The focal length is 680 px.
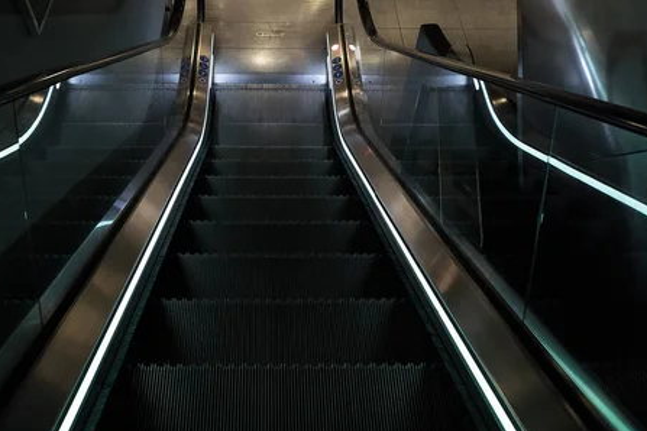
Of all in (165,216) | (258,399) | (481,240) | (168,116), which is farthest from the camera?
(168,116)

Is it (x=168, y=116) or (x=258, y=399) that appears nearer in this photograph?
(x=258, y=399)

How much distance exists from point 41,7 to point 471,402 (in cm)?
382

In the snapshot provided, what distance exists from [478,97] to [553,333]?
5.25 feet

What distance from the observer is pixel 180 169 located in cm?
447

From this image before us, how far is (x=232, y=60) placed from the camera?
817 centimetres

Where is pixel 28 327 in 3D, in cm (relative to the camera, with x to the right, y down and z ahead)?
(-93, 36, 210)

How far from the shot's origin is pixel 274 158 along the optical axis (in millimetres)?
5700

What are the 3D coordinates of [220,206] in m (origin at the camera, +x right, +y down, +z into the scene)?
(-0.67, -0.06, 4.35)

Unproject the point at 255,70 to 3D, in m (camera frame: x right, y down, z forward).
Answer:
(-0.82, -1.75, 8.04)

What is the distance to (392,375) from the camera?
234 cm

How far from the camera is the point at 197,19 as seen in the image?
844 centimetres

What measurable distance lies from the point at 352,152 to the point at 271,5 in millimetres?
4984

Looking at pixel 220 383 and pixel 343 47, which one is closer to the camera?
pixel 220 383

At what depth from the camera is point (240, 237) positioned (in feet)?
12.4

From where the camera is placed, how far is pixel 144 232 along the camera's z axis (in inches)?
127

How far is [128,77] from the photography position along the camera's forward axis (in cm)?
433

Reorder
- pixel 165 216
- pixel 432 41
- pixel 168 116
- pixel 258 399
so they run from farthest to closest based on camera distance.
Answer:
pixel 432 41
pixel 168 116
pixel 165 216
pixel 258 399

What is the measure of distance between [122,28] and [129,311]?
4818mm

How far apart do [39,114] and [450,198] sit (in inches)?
76.6

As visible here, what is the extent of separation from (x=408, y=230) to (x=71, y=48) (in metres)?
3.27

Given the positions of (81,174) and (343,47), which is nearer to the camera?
(81,174)

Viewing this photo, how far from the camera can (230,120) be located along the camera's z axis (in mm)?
7157
